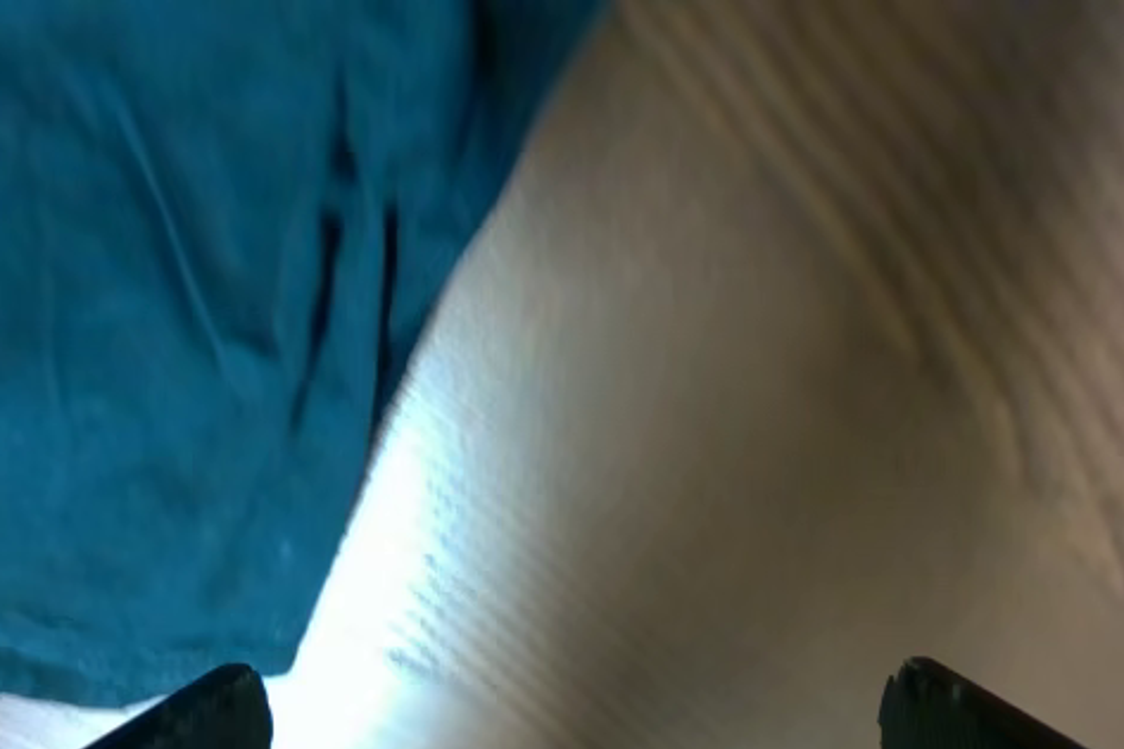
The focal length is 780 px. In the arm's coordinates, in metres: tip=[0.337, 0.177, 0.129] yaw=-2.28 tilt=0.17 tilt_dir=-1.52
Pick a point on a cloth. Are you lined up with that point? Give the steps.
Cloth: at (153, 191)
Where the gripper would land: (516, 385)
Offset right in the picture ≈ -0.090 m
Offset up in the picture ≈ 0.056 m
Picture right, in the arm's axes = (cos(yaw), sin(yaw)) = (cos(-2.28), sin(-2.28)) = (-0.651, -0.759)
Picture up, in the arm's axes = (-sin(yaw), cos(yaw)) = (0.759, -0.651)
Move = offset right * picture right + offset up * picture up = -0.090 * (-0.651, -0.759) + 0.056 * (0.759, -0.651) = (0.101, 0.032) m
Target = tip + move = (0.337, 0.177) + (0.101, 0.032) = (0.438, 0.209) m
Length of the move = sqrt(0.101^2 + 0.032^2) = 0.106 m
Lined up (within 0.02 m)? 0.106 >= 0.02, so no
